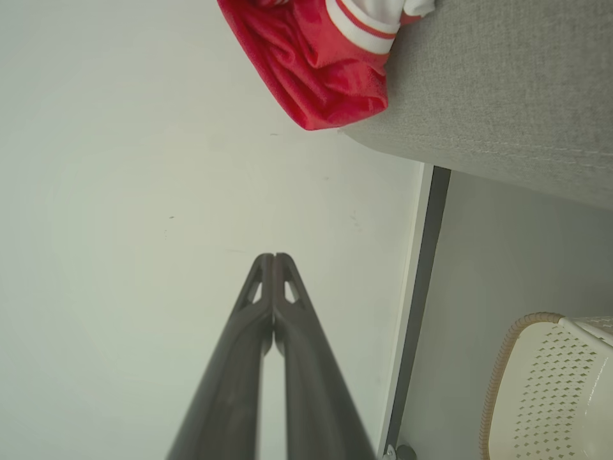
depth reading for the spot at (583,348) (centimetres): 39.4
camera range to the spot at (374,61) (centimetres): 20.2
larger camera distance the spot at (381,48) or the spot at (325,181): spot at (325,181)
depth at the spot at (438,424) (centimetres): 74.6
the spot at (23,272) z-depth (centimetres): 57.8
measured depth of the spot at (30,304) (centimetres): 60.3
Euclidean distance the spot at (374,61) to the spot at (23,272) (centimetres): 74.8
